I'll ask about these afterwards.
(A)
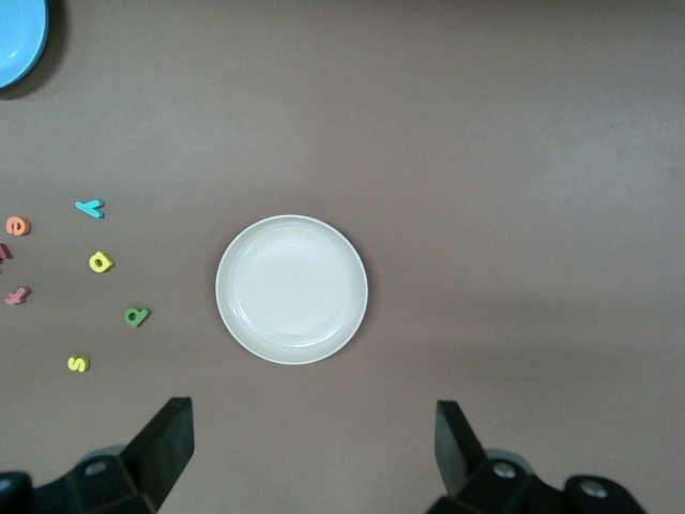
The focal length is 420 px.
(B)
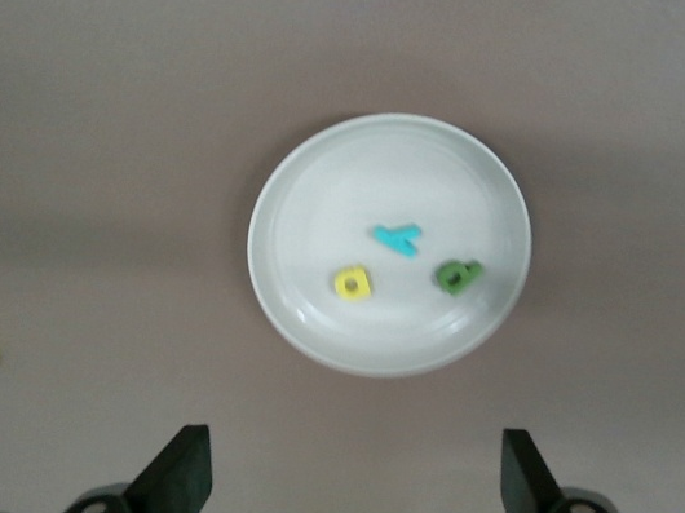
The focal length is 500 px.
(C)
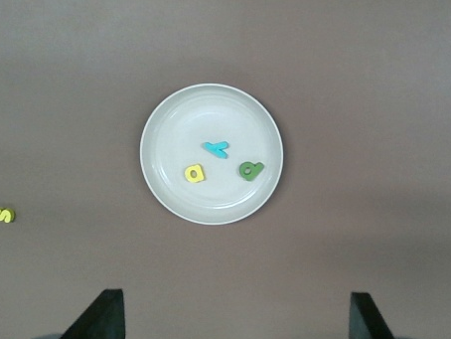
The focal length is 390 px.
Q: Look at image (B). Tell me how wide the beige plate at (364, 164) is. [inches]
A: 7.8 inches.
